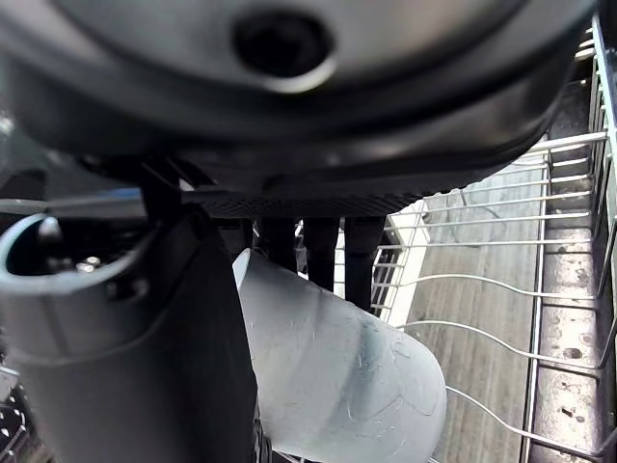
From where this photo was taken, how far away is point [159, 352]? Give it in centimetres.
4.8cm

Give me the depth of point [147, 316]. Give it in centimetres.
4.6cm

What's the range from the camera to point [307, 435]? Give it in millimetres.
94mm

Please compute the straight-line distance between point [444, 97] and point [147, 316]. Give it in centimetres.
6.2cm

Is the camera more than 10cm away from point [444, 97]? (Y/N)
N

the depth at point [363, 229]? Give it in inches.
4.8in

